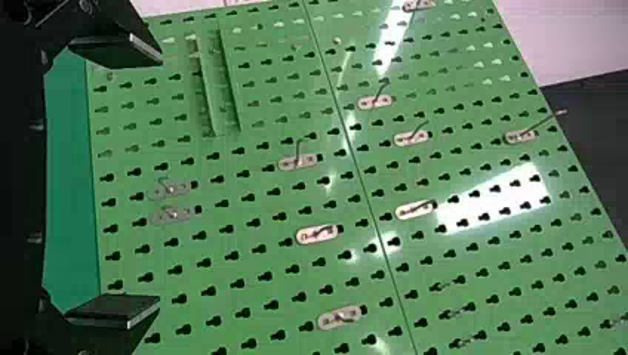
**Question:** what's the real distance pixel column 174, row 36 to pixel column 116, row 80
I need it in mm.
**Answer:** 158

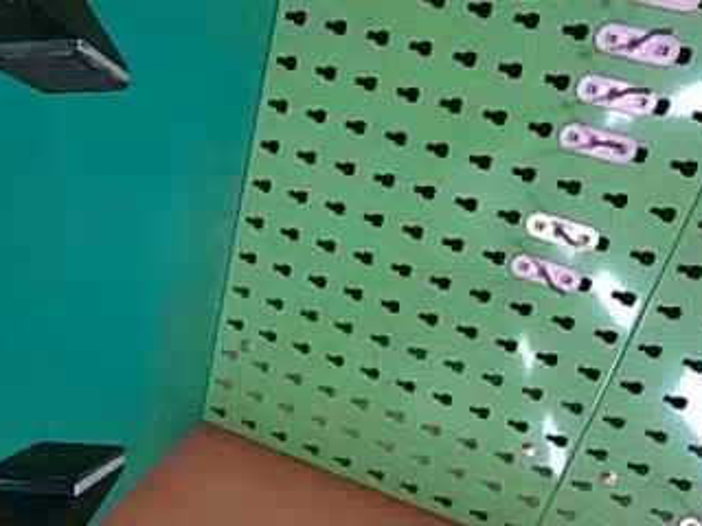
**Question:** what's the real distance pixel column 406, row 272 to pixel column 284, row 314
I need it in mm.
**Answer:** 181

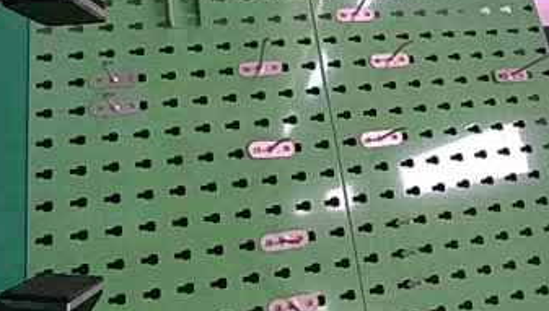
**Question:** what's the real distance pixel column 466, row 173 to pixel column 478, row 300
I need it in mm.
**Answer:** 218

